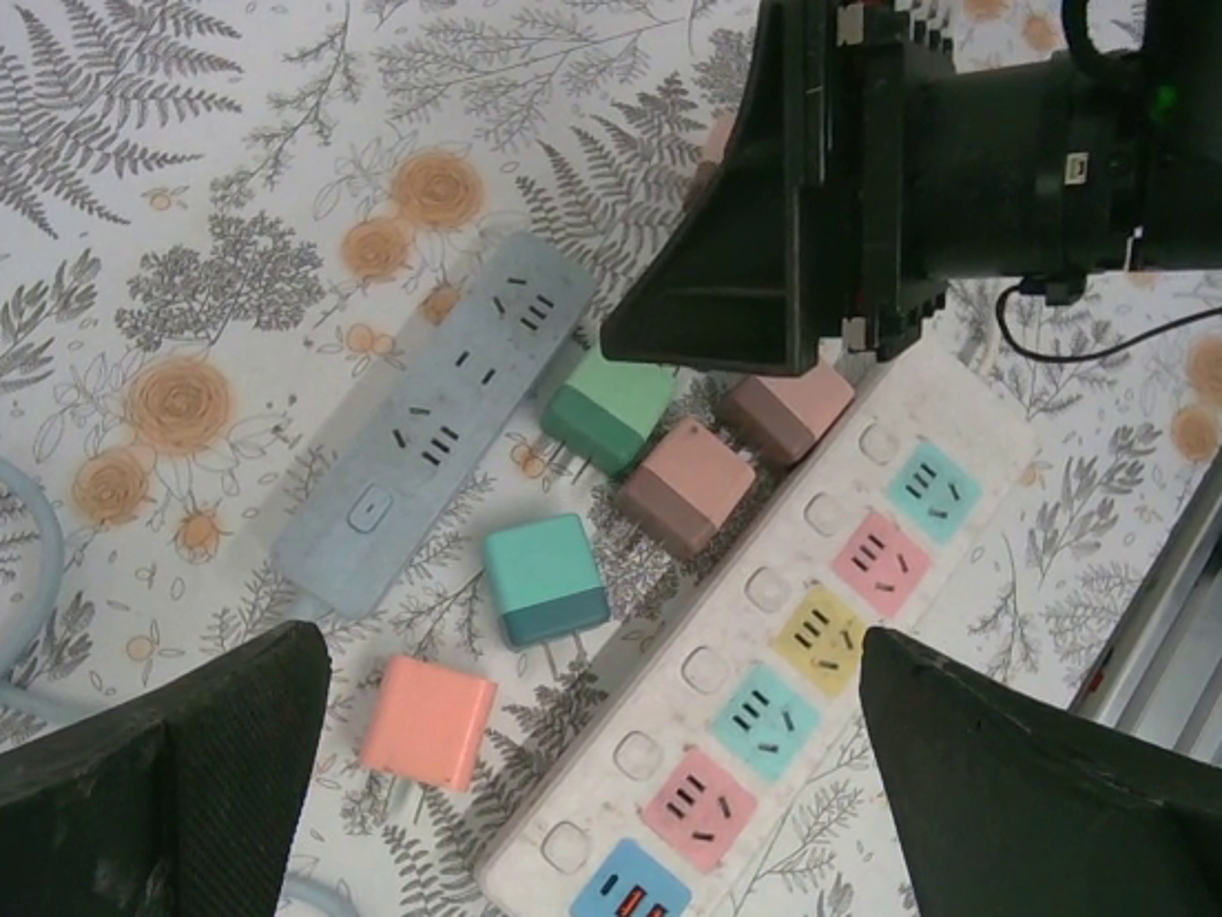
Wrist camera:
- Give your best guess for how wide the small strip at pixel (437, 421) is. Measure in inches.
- Around 1.7 inches.
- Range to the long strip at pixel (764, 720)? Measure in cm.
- Around 33.6 centimeters.
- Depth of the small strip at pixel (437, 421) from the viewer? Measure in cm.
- Around 34.0 centimeters.
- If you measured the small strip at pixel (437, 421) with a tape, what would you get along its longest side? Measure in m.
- Around 0.172 meters.
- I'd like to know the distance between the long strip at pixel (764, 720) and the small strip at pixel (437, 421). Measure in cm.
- Around 17.3 centimeters.
